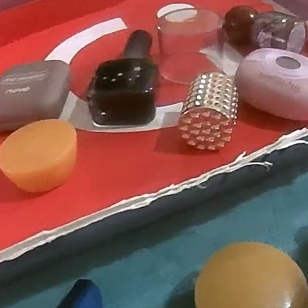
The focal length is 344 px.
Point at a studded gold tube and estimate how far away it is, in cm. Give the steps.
Position in the image: (207, 109)
Opposite edges: (183, 103), (236, 117)
Span in the image = sqrt((236 - 183)^2 + (117 - 103)^2) = 55 px
Actual span ≈ 2.4 cm
Distance = focal length * actual span / span in the image = 344 * 2.4 / 55 = 15.0 cm
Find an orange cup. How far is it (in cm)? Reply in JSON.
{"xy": [37, 154], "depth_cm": 12.9}
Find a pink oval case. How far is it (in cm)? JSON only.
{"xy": [284, 81], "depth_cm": 15.7}
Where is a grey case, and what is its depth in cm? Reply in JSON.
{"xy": [26, 95], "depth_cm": 15.6}
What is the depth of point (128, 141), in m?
0.160
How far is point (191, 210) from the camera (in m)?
0.140
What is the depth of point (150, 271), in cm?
12.5
